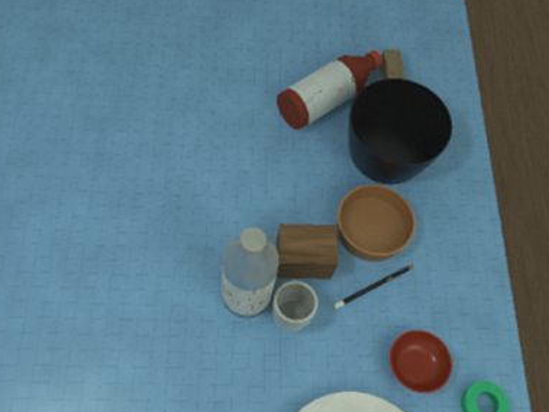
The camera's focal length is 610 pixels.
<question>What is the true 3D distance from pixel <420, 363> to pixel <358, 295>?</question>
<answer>12.8 cm</answer>
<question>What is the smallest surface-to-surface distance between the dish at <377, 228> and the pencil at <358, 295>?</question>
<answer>2.2 cm</answer>
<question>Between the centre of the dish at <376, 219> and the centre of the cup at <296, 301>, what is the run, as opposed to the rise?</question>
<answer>19.0 cm</answer>
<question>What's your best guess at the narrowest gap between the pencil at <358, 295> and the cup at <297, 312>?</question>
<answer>3.9 cm</answer>
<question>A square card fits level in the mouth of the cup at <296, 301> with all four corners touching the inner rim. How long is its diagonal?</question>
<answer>5.1 cm</answer>
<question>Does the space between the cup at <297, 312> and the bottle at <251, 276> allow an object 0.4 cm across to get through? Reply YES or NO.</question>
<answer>YES</answer>
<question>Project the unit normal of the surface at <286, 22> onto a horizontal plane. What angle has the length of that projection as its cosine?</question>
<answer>90°</answer>
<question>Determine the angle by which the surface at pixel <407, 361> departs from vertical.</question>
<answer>88°</answer>
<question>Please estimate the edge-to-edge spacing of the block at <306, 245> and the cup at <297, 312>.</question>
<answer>2.8 cm</answer>
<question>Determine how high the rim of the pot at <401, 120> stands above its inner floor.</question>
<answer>7.9 cm</answer>
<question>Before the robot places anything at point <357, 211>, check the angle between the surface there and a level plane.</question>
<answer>1°</answer>
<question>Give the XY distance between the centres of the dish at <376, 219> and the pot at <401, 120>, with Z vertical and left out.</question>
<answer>14.5 cm</answer>
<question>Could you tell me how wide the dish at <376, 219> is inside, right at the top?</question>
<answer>11.0 cm</answer>
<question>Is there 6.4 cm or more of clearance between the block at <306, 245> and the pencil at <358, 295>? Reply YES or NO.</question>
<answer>NO</answer>
